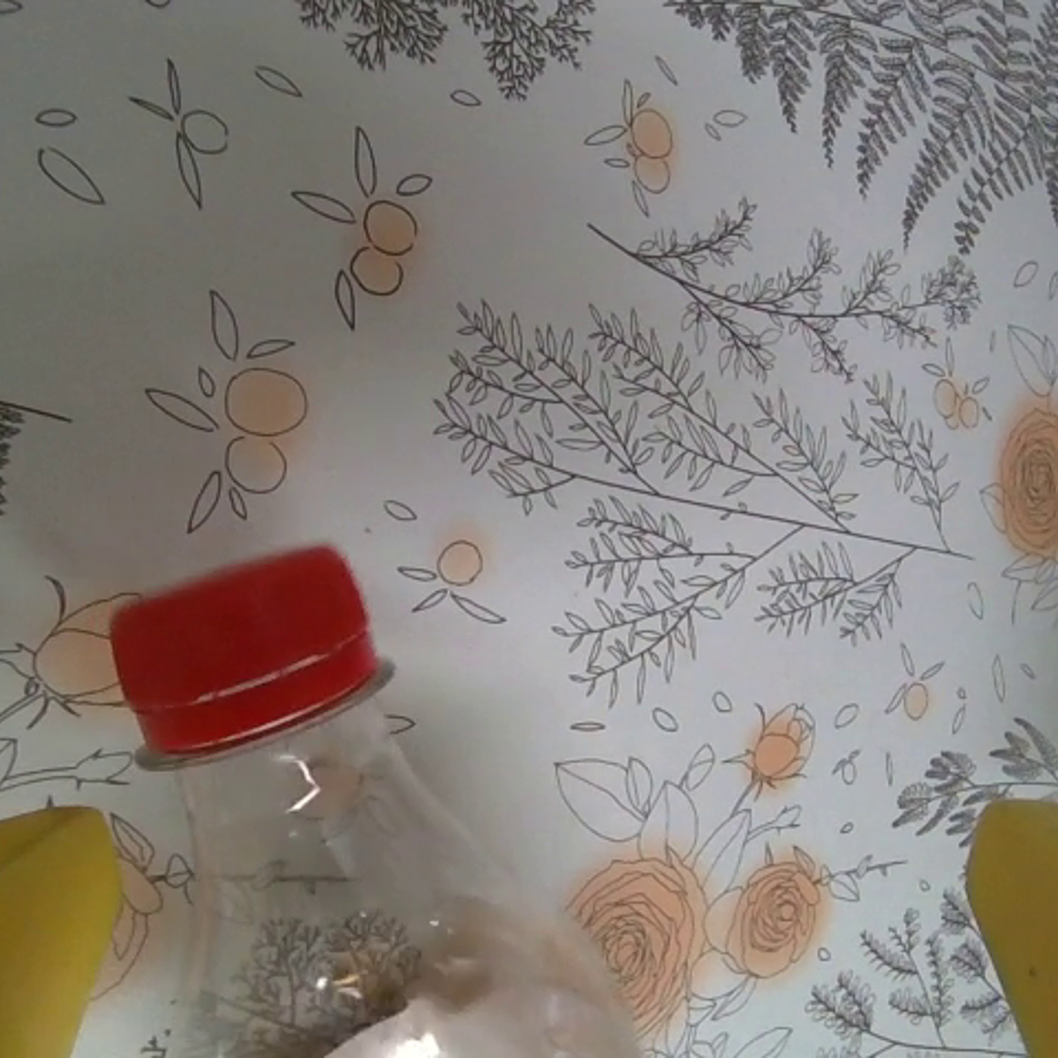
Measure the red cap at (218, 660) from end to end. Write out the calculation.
Physical span ≈ 3.7 cm
Edges: (123, 692), (364, 612)
Span in the image = sqrt((364 - 123)^2 + (692 - 612)^2) = 254 px
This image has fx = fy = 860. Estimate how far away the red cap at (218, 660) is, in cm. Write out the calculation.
Depth = focal length * physical span / span in the image = 860 * 3.7 / 254 = 12.5 cm
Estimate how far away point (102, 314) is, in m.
0.125
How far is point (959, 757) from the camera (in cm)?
22.5
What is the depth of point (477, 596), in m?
0.155
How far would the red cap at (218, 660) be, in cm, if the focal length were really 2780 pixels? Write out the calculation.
Depth = focal length * physical span / span in the image = 2780 * 3.7 / 254 = 40.5 cm
